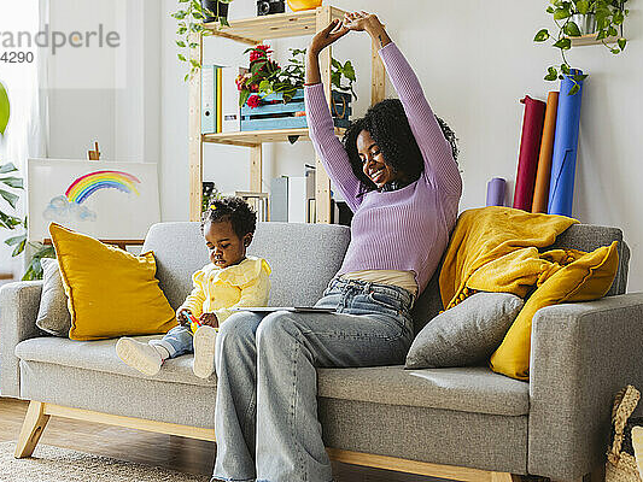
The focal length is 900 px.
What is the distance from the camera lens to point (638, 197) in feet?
10.9

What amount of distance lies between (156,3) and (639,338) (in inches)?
129

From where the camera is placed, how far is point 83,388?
2.77 metres

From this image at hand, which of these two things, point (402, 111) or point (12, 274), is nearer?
point (12, 274)

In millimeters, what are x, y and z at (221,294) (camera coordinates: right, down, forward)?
(-303, 162, 2732)

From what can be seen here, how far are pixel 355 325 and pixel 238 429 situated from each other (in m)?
0.40

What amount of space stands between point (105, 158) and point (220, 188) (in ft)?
2.30

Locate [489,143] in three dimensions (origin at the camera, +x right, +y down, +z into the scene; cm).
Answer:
(67, -39, 365)

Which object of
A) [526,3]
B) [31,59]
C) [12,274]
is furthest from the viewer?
[31,59]

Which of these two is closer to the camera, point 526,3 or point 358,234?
point 358,234

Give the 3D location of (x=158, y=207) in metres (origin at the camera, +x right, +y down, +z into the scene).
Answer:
(-0.74, -0.15, 4.07)

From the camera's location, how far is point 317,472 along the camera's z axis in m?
2.19

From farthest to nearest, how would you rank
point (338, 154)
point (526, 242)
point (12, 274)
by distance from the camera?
point (338, 154) → point (526, 242) → point (12, 274)

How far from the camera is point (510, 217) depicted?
8.42 feet

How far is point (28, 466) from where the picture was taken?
9.22ft

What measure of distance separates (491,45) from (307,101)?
3.42 feet

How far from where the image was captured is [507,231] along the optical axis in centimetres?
249

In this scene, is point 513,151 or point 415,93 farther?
point 513,151

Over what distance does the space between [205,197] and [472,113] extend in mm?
1277

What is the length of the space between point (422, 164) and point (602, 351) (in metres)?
0.88

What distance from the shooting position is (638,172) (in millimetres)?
3330

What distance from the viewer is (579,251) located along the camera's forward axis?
2440 millimetres

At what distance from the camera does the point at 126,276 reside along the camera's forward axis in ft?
9.80
